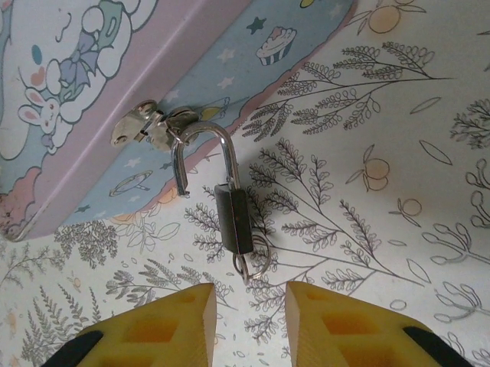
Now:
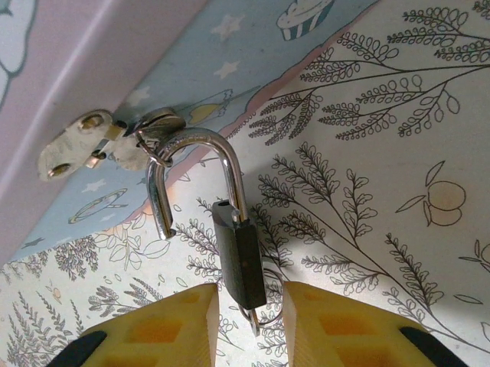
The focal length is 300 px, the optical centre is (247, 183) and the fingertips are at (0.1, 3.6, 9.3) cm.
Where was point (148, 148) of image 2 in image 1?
[174, 132]
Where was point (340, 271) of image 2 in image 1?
[309, 232]
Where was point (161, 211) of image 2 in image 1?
[180, 174]
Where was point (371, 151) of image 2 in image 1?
[327, 141]
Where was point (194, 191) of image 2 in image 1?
[200, 181]
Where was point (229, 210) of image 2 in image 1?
[227, 185]
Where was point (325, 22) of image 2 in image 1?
[289, 54]
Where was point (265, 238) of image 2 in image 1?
[254, 213]
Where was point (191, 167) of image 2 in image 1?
[198, 161]
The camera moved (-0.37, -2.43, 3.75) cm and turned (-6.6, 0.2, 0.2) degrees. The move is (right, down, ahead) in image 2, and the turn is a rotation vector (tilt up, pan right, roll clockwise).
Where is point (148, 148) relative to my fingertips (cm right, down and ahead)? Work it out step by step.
Match in image 1: (174, 132)
Lens distortion: small
With the camera's turn undone = (174, 132) rotated by (6.6, -0.2, -0.2) degrees = (171, 96)
Disparity in y = 96 − 148 = -52 px
Pixels from centre = 96 − 183 = -87 px
Depth = (focal length × move down − pixels from centre × move ahead) ÷ disparity = (300 × (-2.43) − (-87) × 3.75) ÷ (-52) = (-729 − (-326.25)) ÷ (-52) = -402.75 ÷ (-52) = 7.7 cm
Right of the camera = (x − centre x) × depth ÷ focal length = (148 − 247) × 7.7 ÷ 300 = -2.5 cm
Down from the camera = (y − centre y) × depth ÷ focal length = (148 − 183) × 7.7 ÷ 300 = -0.9 cm
Offset = (right, down, depth) − fingertips = (-2.5, -0.9, 7.7) − (0.1, 3.6, 9.3) = (-2.6, -4.5, -1.6) cm
Between the fingers? no
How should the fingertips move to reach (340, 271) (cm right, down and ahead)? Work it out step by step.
Match in image 1: (309, 232)
Lens distortion: small
With the camera's turn undone = (309, 232) rotated by (6.6, -0.2, -0.2) degrees = (307, 197)
Disparity in y = 197 − 271 = -74 px
Pixels from centre = 197 − 183 = 14 px
Depth = (focal length × move down − pixels from centre × move ahead) ÷ disparity = (300 × (-2.43) − 14 × 3.75) ÷ (-74) = (-729 − 52.5) ÷ (-74) = -781.5 ÷ (-74) = 10.6 cm
Right of the camera = (x − centre x) × depth ÷ focal length = (340 − 247) × 10.6 ÷ 300 = 3.3 cm
Down from the camera = (y − centre y) × depth ÷ focal length = (271 − 183) × 10.6 ÷ 300 = 3.1 cm
Offset = (right, down, depth) − fingertips = (3.3, 3.1, 10.6) − (0.1, 3.6, 9.3) = (3.2, -0.5, 1.3) cm
Between the fingers? maybe
